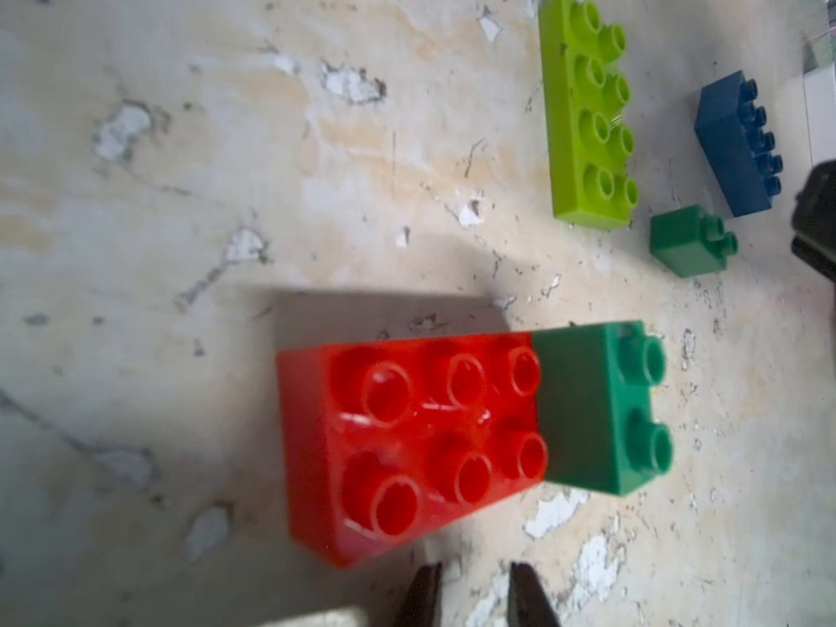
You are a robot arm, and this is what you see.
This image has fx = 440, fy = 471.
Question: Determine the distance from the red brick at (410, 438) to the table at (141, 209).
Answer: 5.3 cm

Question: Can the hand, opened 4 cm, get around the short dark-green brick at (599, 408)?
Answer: Yes

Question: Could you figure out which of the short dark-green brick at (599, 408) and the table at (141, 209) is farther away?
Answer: The short dark-green brick

